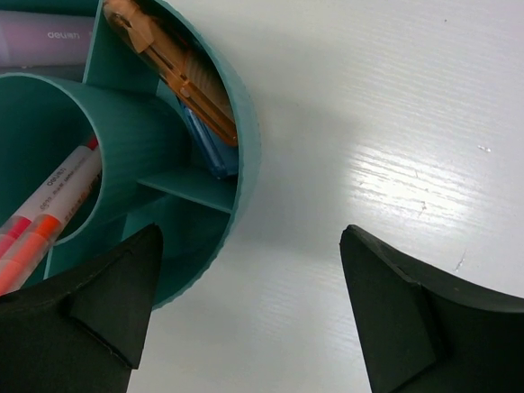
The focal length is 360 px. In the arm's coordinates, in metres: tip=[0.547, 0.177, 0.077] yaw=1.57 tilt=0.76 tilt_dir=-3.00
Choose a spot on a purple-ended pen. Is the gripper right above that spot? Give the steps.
Purple-ended pen: at (0, 39)
Spot straight below the gripper: (270, 199)
Gap right in the image ~ -0.104 m
Gap up in the image ~ 0.082 m
Image right, in the arm's axes = (cos(yaw), sin(yaw)) = (cos(1.57), sin(1.57)) = (0.001, 1.000)
Image up, in the arm's axes = (-sin(yaw), cos(yaw)) = (-1.000, 0.001)
Move = gap right * image right + gap up * image up = -0.104 * (0.001, 1.000) + 0.082 * (-1.000, 0.001) = (-0.082, -0.104) m
Target = tip + move = (0.547, 0.177) + (-0.082, -0.104) = (0.465, 0.073) m
Length of the move = sqrt((-0.082)**2 + (-0.104)**2) = 0.132 m
Lined up (within 0.02 m)? 0.132 >= 0.02, so no
